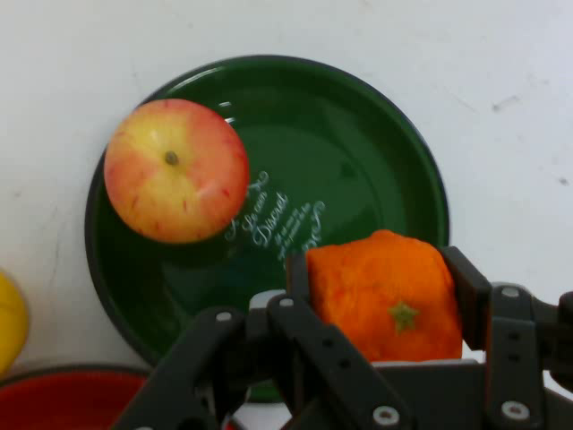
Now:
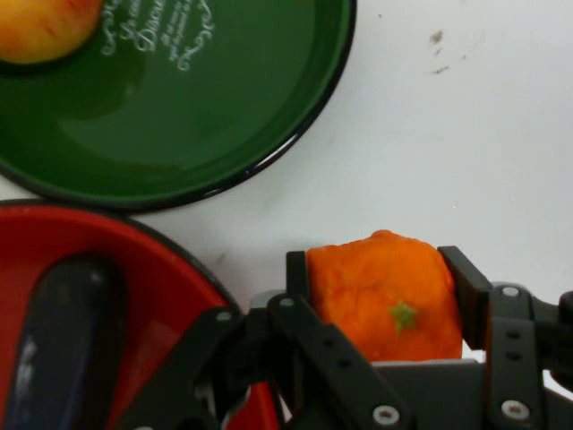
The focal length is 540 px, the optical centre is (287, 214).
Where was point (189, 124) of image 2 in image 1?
hidden
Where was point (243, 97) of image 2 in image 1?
hidden
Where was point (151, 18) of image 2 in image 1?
[271, 217]
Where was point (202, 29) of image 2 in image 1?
[310, 238]
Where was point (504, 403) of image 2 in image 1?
on the gripper
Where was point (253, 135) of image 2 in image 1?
hidden
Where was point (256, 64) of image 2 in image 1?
hidden
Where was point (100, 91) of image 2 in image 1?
[214, 270]
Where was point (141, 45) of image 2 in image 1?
[257, 239]
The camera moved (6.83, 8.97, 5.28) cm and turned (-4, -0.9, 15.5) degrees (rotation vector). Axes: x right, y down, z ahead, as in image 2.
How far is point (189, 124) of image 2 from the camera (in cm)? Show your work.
In image 1: hidden, so can't triangulate
Depth by eye ≈ 29.2 cm
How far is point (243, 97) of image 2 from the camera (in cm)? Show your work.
In image 1: hidden, so can't triangulate
Depth by eye ≈ 29.4 cm
